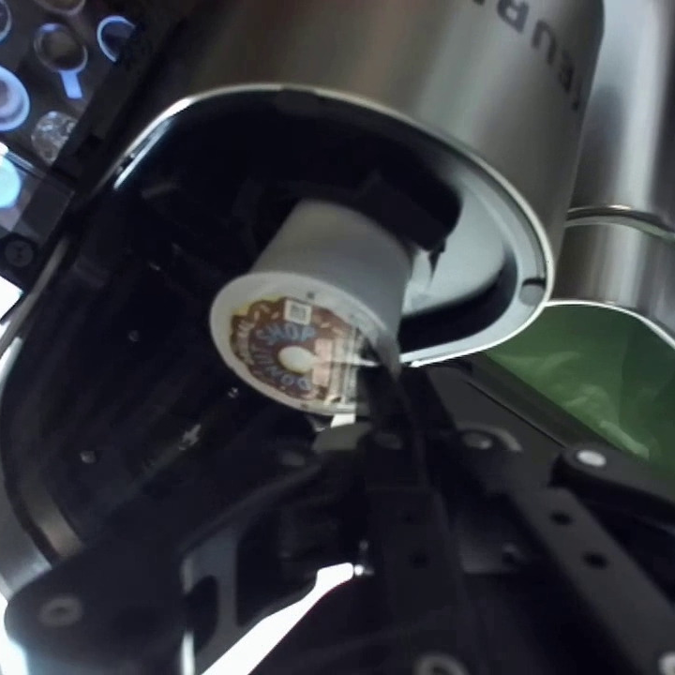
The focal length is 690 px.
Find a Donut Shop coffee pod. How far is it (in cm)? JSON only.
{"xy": [318, 291], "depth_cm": 16.0}
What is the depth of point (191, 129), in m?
0.172
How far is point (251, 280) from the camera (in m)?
0.166
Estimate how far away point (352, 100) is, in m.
0.143
